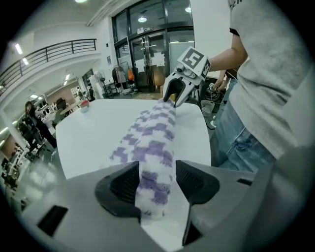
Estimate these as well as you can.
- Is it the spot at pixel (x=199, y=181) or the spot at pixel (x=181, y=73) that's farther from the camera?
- the spot at pixel (x=181, y=73)
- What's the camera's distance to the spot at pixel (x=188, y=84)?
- 8.4 inches
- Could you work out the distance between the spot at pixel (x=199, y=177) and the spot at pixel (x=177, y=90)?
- 11.8 inches
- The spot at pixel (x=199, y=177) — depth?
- 2.0 inches
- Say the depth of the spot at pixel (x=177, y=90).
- 11.1 inches
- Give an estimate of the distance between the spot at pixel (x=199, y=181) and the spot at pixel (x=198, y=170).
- 0.4 inches
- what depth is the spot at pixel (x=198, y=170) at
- 2.2 inches
